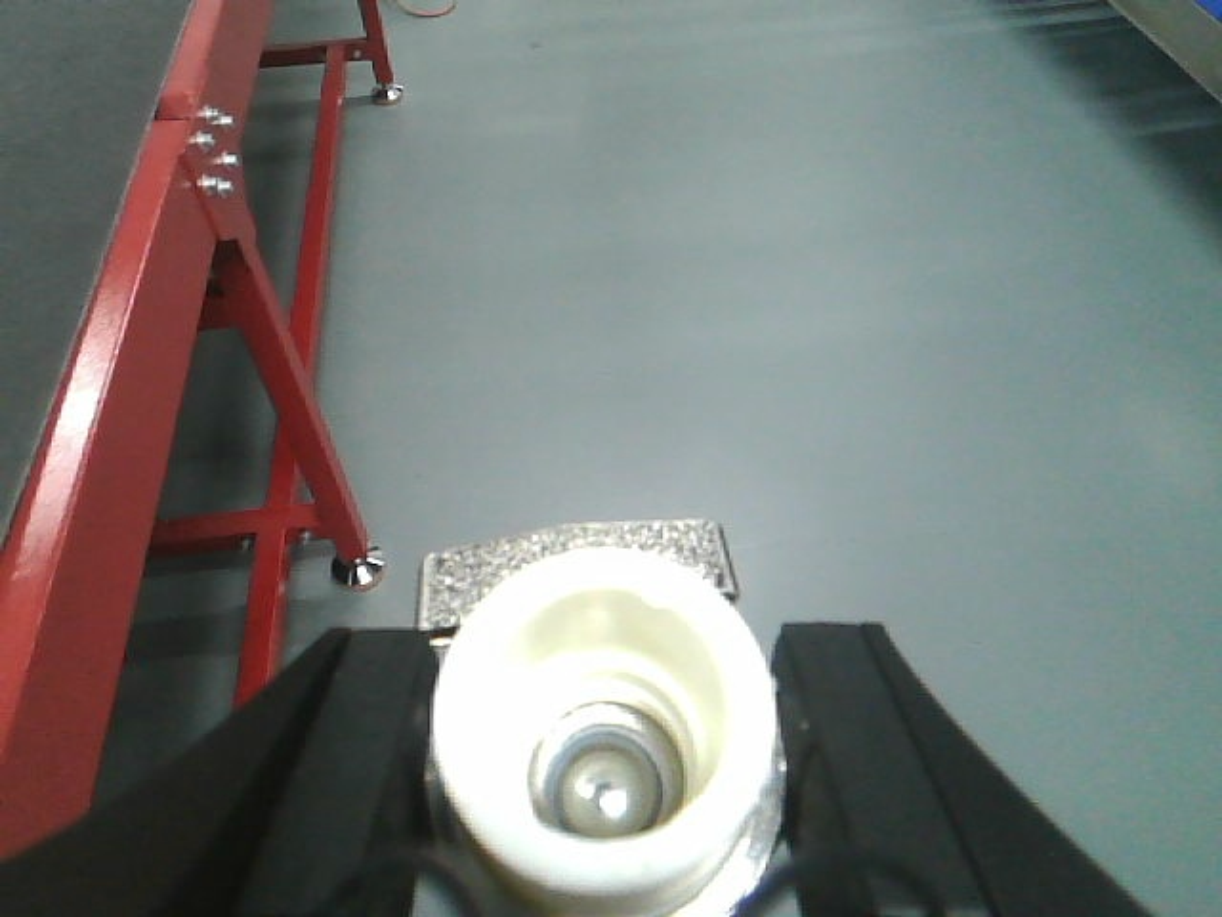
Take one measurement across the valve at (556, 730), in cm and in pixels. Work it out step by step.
Physical size ~ 4.2 cm
Edges: (434, 733), (776, 727)
Size in pixels = sqrt((776 - 434)**2 + (733 - 727)**2) = 342 px
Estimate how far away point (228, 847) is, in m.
0.090
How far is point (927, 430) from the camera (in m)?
1.564
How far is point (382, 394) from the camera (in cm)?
165.2
